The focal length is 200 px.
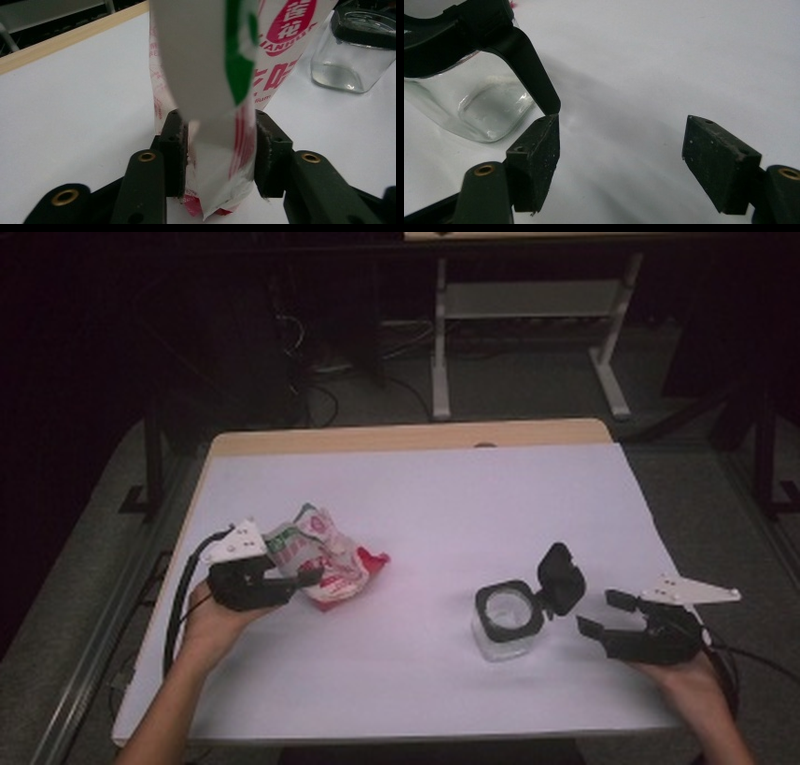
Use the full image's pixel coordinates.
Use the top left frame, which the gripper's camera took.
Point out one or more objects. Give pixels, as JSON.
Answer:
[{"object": "thin film", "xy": [219, 154]}]

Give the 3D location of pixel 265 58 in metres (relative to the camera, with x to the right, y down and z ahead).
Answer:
(0.034, -0.026, 0.099)

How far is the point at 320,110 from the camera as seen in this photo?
0.793 ft

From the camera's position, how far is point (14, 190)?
166 millimetres

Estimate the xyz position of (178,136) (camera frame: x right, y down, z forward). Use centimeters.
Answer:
(-0.7, 1.0, 7.7)

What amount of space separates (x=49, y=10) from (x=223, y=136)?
1877 millimetres

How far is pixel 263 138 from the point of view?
80 millimetres

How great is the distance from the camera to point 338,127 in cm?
22.4

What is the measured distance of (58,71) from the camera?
0.925 ft

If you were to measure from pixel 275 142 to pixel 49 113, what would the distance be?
24.8cm

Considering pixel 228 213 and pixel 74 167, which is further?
pixel 74 167

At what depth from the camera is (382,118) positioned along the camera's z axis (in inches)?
9.28

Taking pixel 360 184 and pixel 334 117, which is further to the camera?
pixel 334 117

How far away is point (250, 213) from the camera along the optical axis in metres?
0.16

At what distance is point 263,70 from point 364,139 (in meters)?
0.19

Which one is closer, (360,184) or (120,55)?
(360,184)

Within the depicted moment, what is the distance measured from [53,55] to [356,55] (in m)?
0.42

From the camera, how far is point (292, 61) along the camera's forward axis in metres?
0.10
